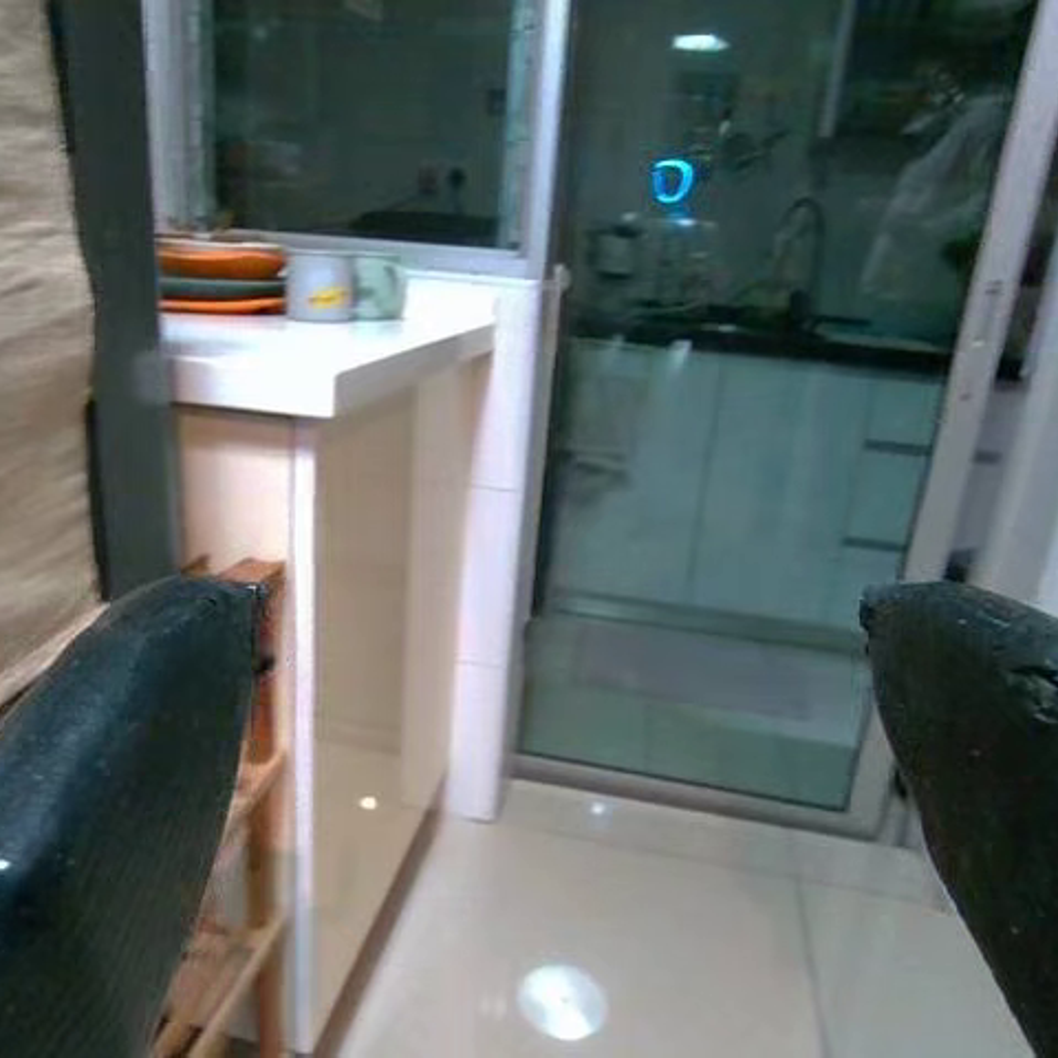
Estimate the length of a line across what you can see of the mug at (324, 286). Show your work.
Actual span ≈ 7.4 cm
Endpoints: (287, 286), (353, 286)
Span in pixels = 353 - 287 = 66 px
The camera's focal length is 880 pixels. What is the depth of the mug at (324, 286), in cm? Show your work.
Distance = focal length * actual span / span in pixels = 880 * 7.4 / 66 = 98.7 cm
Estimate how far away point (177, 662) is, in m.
0.074
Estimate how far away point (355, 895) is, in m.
0.953
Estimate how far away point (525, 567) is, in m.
1.230
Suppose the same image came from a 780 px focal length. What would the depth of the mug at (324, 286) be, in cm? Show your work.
Distance = focal length * actual span / span in pixels = 780 * 7.4 / 66 = 87.5 cm
